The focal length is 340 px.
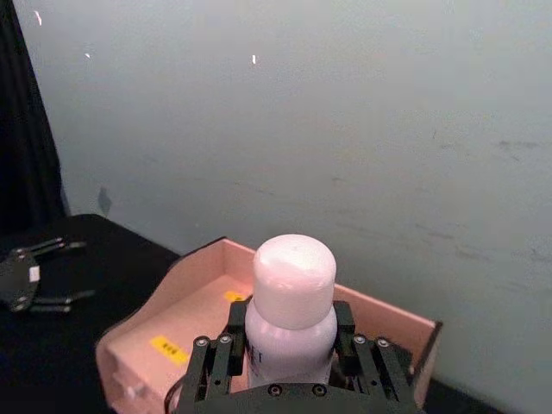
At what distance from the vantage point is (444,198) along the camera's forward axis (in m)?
0.36

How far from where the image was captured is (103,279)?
600 mm

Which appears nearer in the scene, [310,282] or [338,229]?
[310,282]

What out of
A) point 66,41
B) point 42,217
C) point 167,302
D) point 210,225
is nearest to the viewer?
point 167,302

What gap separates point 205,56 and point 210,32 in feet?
0.11

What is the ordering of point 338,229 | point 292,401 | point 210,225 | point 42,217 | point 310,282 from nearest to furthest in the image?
point 292,401
point 310,282
point 338,229
point 210,225
point 42,217

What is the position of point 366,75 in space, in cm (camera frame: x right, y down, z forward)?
(10.2, -14.4, 36.8)

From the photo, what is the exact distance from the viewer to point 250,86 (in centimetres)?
46.6

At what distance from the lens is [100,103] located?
2.325 ft

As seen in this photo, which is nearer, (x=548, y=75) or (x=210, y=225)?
(x=548, y=75)

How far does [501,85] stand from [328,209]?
0.23m

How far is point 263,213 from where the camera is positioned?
1.714 ft

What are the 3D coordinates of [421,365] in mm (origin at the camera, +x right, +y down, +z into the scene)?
(113, 121, 258)

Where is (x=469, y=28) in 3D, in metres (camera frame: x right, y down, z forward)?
(0.176, -0.160, 0.302)

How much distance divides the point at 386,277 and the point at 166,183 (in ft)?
1.42

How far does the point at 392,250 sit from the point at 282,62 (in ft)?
0.89

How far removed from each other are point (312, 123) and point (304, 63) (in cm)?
7.2

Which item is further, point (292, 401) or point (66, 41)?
point (66, 41)

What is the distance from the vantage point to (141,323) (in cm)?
37.4

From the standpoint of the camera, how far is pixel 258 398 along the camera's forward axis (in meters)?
0.10

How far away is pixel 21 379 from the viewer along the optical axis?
403 mm

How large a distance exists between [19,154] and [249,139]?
0.70 meters

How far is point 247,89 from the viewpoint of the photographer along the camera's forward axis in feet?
1.54
